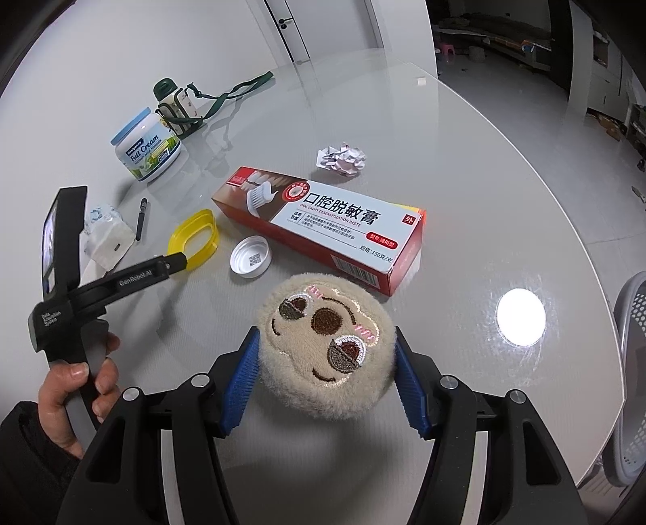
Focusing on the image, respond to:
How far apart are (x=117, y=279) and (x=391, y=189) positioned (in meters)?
0.243

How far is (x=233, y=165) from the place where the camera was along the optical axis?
13.31 inches

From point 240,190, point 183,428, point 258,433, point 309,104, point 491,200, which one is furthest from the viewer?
point 309,104

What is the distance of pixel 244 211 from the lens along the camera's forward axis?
0.208 meters

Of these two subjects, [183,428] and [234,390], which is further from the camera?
[234,390]

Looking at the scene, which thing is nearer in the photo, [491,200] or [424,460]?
[424,460]

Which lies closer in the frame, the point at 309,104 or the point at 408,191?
the point at 408,191

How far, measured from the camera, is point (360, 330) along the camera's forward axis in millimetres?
105

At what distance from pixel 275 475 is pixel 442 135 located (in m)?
0.376

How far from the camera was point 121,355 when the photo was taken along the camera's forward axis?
0.227 meters

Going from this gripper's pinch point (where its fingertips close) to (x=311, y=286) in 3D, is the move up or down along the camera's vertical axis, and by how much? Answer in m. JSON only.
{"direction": "up", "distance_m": 0.032}

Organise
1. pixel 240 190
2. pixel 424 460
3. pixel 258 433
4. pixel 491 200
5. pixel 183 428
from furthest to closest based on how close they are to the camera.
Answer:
1. pixel 240 190
2. pixel 491 200
3. pixel 258 433
4. pixel 424 460
5. pixel 183 428

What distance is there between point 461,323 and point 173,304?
0.888ft

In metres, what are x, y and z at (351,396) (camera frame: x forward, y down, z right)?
(0.092, 0.049, 0.011)

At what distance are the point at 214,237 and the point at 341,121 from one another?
24.3 cm

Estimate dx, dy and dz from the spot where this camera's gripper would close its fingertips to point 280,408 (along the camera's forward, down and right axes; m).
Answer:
(0.026, 0.057, -0.032)

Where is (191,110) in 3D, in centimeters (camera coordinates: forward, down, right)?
(50.4, -46.0, -36.9)

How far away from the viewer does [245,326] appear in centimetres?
19.5

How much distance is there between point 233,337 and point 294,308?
0.352 feet

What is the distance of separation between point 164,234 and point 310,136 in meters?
0.255

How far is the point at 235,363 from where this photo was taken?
0.087 metres

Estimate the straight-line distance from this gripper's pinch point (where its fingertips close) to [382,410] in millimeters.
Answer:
60

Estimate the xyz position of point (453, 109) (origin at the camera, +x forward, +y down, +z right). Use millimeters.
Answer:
(269, -247, 191)

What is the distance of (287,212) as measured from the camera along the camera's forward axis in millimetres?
189

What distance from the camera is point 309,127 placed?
32.9cm

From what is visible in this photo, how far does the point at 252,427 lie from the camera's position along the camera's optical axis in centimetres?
15.2

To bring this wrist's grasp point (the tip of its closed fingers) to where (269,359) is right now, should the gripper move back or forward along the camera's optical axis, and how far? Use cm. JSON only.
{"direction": "back", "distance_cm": 2.5}
